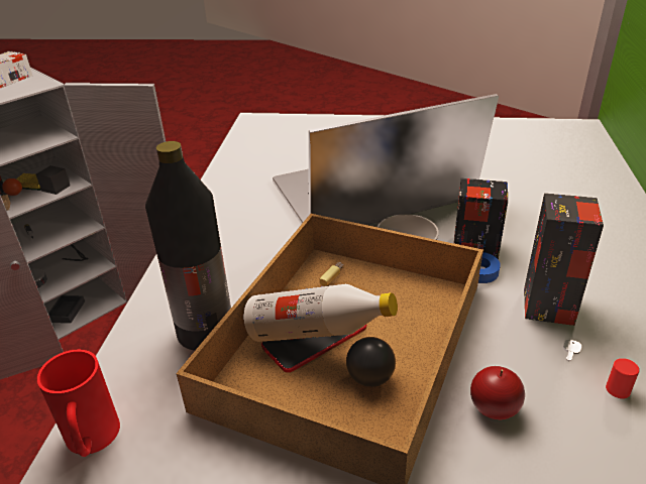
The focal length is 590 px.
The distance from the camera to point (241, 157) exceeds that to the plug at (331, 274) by 39.9 cm.
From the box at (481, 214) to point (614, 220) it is 31.9 cm.
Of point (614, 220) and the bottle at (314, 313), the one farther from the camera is point (614, 220).
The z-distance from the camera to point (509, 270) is 100.4 cm.
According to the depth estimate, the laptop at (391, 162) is 105.4 cm from the camera.
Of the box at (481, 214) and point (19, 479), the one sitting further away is point (19, 479).
